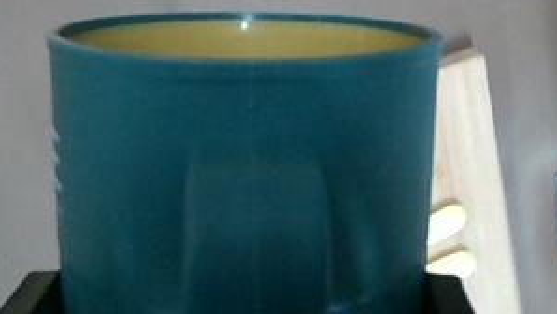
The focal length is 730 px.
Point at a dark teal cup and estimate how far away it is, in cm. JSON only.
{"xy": [247, 152], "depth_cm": 10.0}
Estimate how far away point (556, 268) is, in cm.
56.2
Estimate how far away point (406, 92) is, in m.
0.110
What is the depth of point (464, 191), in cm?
49.6
